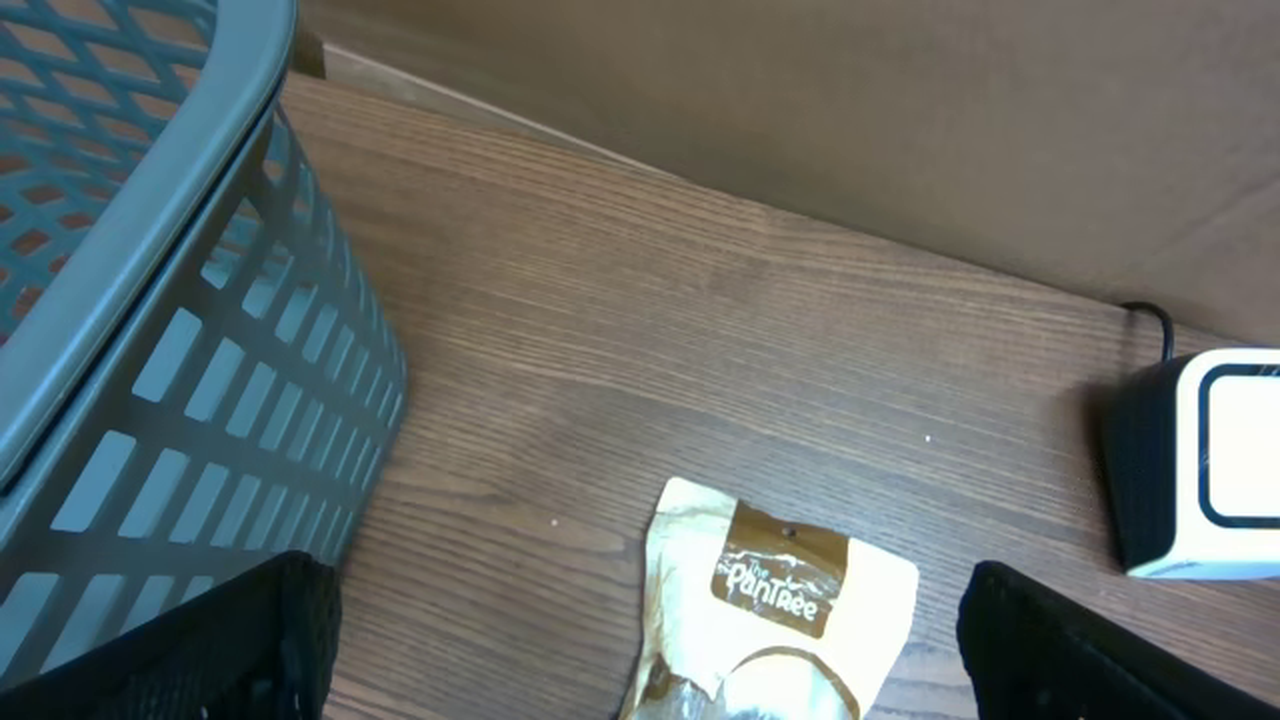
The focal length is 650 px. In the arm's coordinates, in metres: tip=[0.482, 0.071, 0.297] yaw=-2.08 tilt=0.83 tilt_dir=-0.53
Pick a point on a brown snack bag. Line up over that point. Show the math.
Brown snack bag: pixel (781, 601)
Where the gripper would land: (622, 612)
Gap right in the picture ≈ 0.087 m
Gap up in the picture ≈ 0.006 m
Picture right, in the arm's axes = (cos(yaw), sin(yaw)) = (cos(-2.08), sin(-2.08)) = (-0.487, -0.873)
Picture up, in the arm's axes = (-sin(yaw), cos(yaw)) = (0.873, -0.487)
Move = gap right × picture right + gap up × picture up = 0.087 × (-0.487, -0.873) + 0.006 × (0.873, -0.487) = (-0.037, -0.079) m
Target = tip + move = (0.482, 0.071) + (-0.037, -0.079) = (0.445, -0.008) m
Distance to move = √((-0.037)² + (-0.079)²) = 0.087 m
Lined up before moving (within 0.02 m)? 0.087 ≥ 0.02, so no
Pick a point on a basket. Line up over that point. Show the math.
Basket: pixel (203, 359)
Where the gripper would land: (622, 612)
Gap right in the picture ≈ -0.125 m
Gap up in the picture ≈ 0.063 m
Picture right, in the arm's axes = (cos(yaw), sin(yaw)) = (cos(-2.08), sin(-2.08)) = (-0.487, -0.873)
Picture up, in the arm's axes = (-sin(yaw), cos(yaw)) = (0.873, -0.487)
Move = gap right × picture right + gap up × picture up = -0.125 × (-0.487, -0.873) + 0.063 × (0.873, -0.487) = (0.116, 0.078) m
Target = tip + move = (0.482, 0.071) + (0.116, 0.078) = (0.598, 0.149) m
Distance to move = √(0.116² + 0.078²) = 0.140 m
Lined up before moving (within 0.02 m)? 0.140 ≥ 0.02, so no
